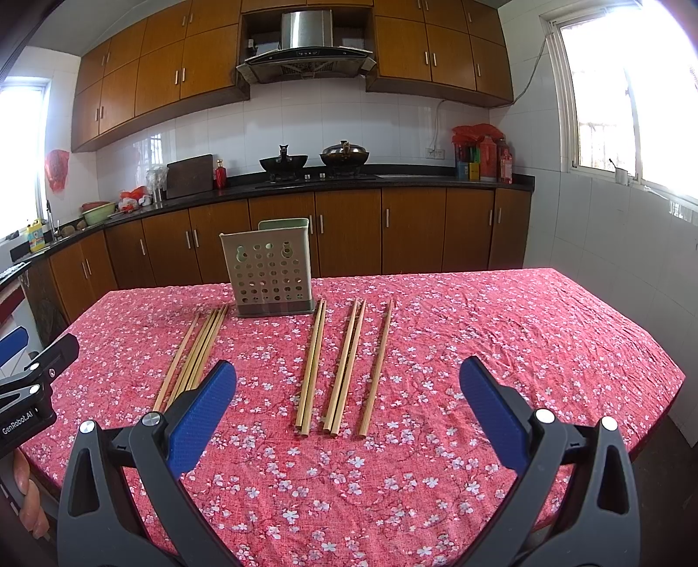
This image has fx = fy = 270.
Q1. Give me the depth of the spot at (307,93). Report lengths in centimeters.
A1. 164.5 cm

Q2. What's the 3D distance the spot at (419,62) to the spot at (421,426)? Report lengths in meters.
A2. 2.004 m

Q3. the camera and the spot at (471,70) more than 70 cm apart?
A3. yes

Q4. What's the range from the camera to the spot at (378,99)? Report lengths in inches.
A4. 67.8 in

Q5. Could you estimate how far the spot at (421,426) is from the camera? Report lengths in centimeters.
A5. 22.7 cm

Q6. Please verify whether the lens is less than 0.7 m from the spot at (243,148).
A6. no

